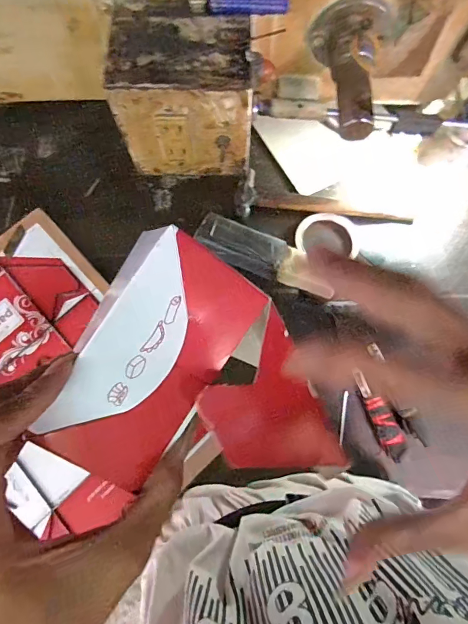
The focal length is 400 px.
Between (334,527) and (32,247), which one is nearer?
(334,527)

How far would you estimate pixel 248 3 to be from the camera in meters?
0.320

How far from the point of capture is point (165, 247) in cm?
19.2

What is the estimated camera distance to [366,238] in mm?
606

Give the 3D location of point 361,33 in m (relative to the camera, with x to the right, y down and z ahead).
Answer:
(0.108, -0.236, 0.329)

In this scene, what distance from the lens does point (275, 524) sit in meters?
0.405

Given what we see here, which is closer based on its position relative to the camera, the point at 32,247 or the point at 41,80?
the point at 41,80

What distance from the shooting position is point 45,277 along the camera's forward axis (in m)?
0.573

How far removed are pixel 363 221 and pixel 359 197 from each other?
0.178ft

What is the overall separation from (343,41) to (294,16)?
51 mm

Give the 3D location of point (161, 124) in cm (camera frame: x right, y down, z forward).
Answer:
(-6.6, -17.1, 35.1)

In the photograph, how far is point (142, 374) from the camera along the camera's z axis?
0.652 feet

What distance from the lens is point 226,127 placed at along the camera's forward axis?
13.95 inches

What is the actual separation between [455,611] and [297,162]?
58.2 cm

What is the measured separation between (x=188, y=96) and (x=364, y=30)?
0.158 meters

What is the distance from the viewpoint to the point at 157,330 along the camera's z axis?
0.651 ft

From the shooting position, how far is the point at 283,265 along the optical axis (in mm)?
563

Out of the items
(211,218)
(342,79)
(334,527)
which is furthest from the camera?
(211,218)

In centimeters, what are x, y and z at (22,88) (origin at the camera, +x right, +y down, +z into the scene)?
(-24.1, -25.5, 43.3)

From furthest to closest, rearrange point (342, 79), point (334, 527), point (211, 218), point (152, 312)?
point (211, 218) > point (334, 527) > point (342, 79) > point (152, 312)

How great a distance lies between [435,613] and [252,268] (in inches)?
15.74

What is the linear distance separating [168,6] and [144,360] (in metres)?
0.309

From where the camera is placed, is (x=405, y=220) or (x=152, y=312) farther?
(x=405, y=220)
